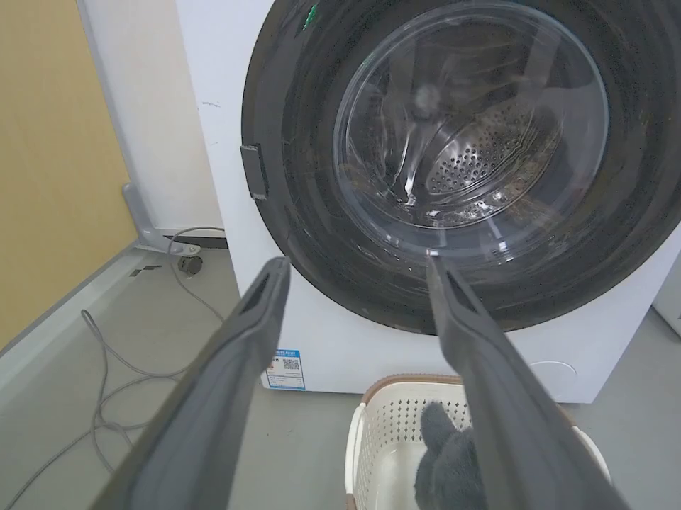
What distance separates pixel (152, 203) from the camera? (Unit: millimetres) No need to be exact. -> 1109
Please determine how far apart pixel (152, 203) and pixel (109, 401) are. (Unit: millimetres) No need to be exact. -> 612
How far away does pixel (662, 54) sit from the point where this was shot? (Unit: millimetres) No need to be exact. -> 275
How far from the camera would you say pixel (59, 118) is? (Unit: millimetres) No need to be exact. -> 808
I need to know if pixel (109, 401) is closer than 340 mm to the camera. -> no
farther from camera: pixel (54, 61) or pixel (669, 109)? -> pixel (54, 61)
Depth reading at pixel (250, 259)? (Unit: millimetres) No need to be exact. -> 501
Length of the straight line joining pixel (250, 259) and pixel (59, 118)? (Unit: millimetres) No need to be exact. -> 681
